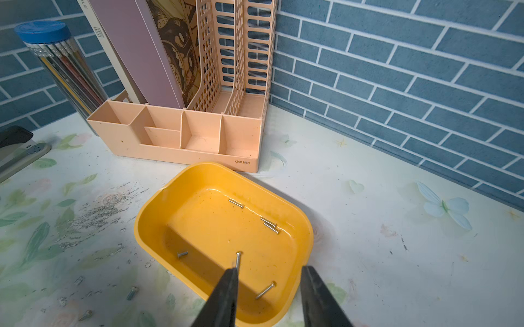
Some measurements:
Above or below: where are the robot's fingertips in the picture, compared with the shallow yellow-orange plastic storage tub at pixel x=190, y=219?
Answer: In the picture, the robot's fingertips are below the shallow yellow-orange plastic storage tub at pixel x=190, y=219.
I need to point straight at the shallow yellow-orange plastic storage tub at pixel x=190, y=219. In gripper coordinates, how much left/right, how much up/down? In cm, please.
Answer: The in-plane displacement from the gripper axis to the shallow yellow-orange plastic storage tub at pixel x=190, y=219 amounts to 14.1 centimetres left and 14.4 centimetres down.
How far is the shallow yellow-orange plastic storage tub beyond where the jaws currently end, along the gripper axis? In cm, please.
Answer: Moving straight along its axis, the tool tip reaches the level of the shallow yellow-orange plastic storage tub after 20.4 centimetres.
